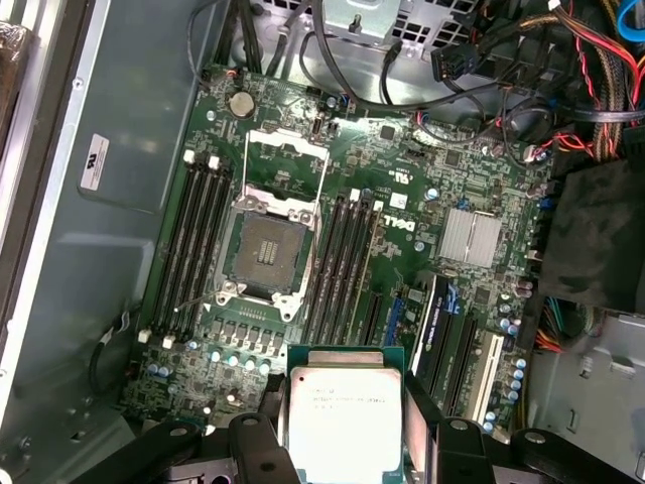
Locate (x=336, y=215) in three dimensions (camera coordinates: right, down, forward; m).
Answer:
(0.013, -0.028, 0.328)

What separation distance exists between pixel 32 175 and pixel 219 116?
0.583ft

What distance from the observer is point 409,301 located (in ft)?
0.969

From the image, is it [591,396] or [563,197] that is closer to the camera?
[591,396]

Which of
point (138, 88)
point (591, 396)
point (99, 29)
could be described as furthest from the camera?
point (591, 396)

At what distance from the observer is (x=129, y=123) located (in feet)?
0.803

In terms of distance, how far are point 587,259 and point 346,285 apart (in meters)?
0.171

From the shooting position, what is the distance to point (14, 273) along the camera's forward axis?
0.588ft

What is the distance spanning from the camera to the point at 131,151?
25.6 cm

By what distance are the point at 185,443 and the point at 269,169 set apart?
262mm

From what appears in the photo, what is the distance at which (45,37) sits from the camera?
0.352 m

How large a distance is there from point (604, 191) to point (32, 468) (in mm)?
376

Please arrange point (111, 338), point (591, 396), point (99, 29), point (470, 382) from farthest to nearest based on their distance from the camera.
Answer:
point (470, 382), point (111, 338), point (591, 396), point (99, 29)

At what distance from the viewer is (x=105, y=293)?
0.896 feet

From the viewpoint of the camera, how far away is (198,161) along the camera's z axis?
1.031ft

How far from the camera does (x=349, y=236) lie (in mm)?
328

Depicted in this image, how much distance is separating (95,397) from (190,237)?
0.446ft

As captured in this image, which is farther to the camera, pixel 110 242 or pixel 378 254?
pixel 378 254

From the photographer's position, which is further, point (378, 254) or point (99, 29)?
point (378, 254)

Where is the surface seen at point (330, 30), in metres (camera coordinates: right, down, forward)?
(0.006, -0.143, 0.258)

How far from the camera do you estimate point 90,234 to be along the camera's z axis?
233 mm

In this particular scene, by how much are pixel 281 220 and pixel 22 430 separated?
0.211m

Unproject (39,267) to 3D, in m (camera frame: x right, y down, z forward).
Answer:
(-0.129, 0.008, 0.181)
